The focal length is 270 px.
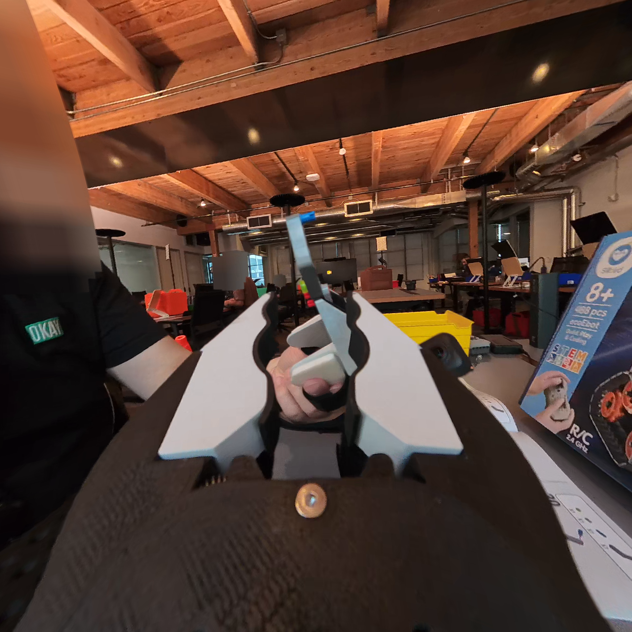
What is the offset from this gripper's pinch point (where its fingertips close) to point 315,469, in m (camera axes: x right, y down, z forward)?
(0.001, 0.180, 0.136)

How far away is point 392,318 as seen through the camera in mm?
746

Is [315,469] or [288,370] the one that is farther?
[315,469]

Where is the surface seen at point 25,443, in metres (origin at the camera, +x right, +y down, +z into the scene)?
(-0.312, 0.137, 0.285)

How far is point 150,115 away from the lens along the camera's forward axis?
312.4cm

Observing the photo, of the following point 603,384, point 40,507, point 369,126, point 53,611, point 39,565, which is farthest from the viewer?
point 369,126

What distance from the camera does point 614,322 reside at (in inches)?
10.10

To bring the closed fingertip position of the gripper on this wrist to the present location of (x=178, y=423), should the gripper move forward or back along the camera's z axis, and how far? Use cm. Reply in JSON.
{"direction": "back", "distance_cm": 8.5}

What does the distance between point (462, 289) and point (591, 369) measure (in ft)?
17.567

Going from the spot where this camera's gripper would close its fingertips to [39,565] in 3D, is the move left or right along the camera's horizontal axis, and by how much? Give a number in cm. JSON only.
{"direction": "left", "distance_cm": 19.0}

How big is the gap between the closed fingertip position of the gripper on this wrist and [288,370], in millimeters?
120

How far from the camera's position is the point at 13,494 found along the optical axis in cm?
26.7

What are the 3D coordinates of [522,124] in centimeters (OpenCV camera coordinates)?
(352.9, -327.1, 452.3)

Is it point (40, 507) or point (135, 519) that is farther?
point (40, 507)

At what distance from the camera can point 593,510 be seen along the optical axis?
0.211 meters

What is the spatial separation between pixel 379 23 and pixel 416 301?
2.652 meters

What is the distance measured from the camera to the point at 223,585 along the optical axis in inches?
1.59

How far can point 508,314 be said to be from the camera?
11.343 feet

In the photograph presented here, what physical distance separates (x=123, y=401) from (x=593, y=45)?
4241 millimetres

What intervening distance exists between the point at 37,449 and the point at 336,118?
366.0cm

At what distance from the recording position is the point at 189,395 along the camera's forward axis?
76 mm

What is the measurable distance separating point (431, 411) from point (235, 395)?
5.4 centimetres

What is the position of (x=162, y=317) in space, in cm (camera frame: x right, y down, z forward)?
(-167.5, 1.6, 289.3)

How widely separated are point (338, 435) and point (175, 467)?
31.9 cm

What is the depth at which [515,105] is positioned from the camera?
419.2 cm

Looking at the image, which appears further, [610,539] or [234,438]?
[610,539]

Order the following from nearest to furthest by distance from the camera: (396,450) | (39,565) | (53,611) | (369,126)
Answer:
1. (53,611)
2. (396,450)
3. (39,565)
4. (369,126)
